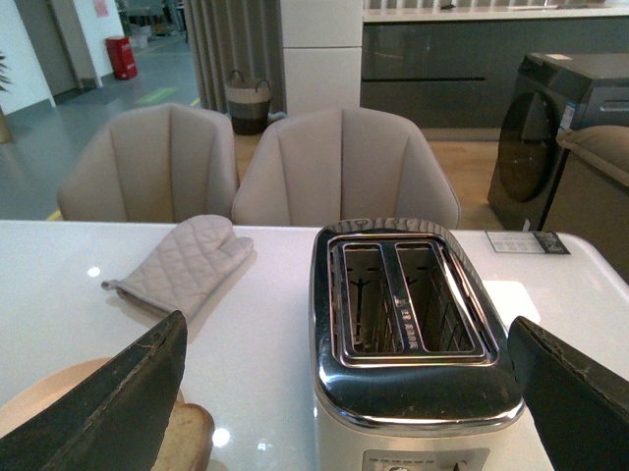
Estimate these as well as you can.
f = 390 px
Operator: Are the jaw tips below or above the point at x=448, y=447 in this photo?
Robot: The jaw tips appear above the point at x=448, y=447 in the photo.
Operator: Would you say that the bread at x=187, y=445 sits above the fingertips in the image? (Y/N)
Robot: N.
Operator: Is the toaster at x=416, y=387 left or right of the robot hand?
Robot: Easy: right.
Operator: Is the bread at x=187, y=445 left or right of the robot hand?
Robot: Easy: left.
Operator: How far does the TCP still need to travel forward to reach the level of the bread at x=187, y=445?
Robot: Looks like 5.4 inches.
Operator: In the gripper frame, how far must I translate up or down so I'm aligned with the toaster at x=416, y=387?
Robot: Move the gripper 5.7 inches down.
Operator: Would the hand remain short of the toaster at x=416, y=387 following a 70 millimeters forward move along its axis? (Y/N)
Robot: Y
